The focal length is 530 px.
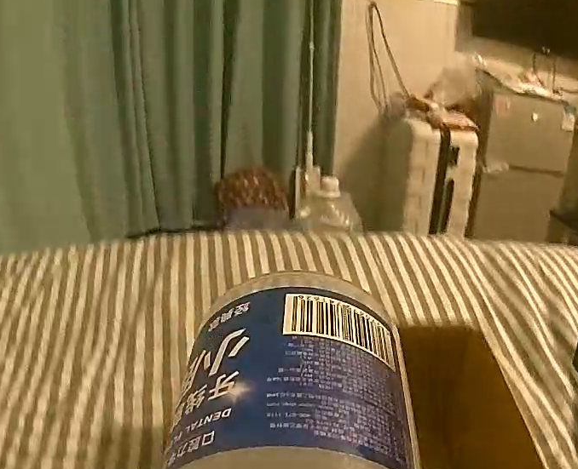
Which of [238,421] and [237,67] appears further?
[237,67]

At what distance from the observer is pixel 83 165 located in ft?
5.552

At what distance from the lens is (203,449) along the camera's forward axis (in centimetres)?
8.8

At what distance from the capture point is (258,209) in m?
2.212

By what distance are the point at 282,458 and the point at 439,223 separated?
199.7cm

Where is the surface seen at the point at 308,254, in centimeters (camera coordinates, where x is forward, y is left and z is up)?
(67.2, -2.4, -2.6)

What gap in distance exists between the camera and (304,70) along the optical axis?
7.496 ft

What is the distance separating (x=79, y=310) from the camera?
57.0cm

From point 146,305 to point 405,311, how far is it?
29.0 centimetres

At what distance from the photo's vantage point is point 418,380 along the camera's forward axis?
0.411 m

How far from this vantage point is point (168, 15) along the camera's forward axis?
2.104m

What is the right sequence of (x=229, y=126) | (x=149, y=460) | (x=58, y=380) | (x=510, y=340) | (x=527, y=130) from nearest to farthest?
1. (x=149, y=460)
2. (x=58, y=380)
3. (x=510, y=340)
4. (x=527, y=130)
5. (x=229, y=126)

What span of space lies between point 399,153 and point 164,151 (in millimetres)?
1021

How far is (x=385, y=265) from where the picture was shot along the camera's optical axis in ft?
2.123

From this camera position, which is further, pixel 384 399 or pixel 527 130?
pixel 527 130

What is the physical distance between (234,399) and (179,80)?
227.8cm

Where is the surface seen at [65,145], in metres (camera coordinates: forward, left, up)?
(1.465, 0.659, 0.290)

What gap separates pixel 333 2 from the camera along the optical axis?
2.110m

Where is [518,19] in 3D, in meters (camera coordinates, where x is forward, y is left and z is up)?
(2.053, -0.997, 1.010)

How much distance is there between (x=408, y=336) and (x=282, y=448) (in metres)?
0.327

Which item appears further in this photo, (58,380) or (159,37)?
(159,37)

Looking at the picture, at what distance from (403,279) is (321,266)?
0.100 meters

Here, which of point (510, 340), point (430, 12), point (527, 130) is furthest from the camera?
point (430, 12)
